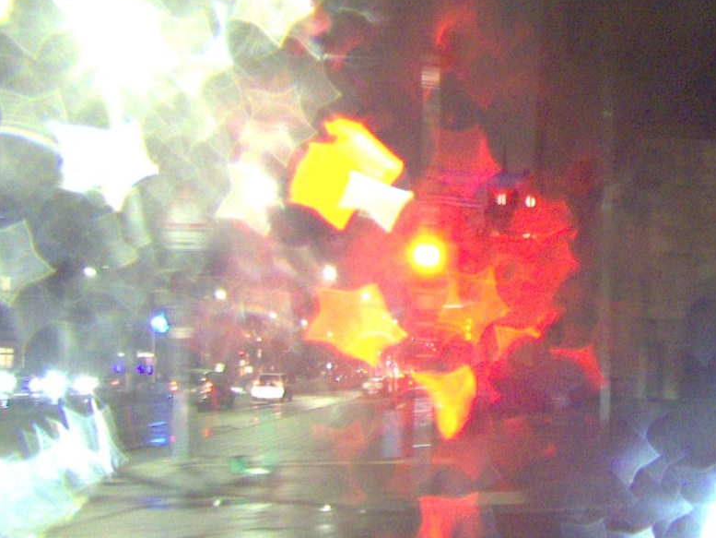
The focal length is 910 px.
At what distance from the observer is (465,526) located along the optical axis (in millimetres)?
8862

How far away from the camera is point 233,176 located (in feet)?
53.7

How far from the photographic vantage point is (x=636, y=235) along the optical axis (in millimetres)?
21625

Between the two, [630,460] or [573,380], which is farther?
[573,380]

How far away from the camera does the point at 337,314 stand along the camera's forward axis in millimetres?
61022

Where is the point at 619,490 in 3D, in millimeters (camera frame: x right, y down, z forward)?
(3230, 2626, 10751)

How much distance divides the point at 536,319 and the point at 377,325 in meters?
36.1

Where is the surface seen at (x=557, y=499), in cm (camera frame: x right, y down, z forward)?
(239, 266, 1059)

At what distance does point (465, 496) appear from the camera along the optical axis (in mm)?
11079

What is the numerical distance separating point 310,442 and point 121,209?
204 inches

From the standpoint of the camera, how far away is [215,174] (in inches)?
646

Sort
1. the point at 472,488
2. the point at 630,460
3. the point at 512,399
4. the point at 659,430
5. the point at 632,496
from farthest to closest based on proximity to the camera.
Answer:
the point at 512,399 > the point at 659,430 > the point at 630,460 > the point at 472,488 > the point at 632,496

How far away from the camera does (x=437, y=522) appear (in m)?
8.96

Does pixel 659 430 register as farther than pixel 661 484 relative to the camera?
Yes

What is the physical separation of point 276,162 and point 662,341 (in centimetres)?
1029

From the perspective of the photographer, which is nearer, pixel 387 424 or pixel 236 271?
pixel 387 424

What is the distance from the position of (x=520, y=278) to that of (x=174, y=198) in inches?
897

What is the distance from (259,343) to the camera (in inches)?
2758

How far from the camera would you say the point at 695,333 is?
2704cm

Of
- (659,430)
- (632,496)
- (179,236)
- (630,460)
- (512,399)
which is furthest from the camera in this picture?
(512,399)

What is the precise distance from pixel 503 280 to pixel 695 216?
16178mm

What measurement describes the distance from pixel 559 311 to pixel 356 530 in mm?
29115

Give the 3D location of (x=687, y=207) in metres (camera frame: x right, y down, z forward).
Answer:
(7.90, -1.49, 21.13)
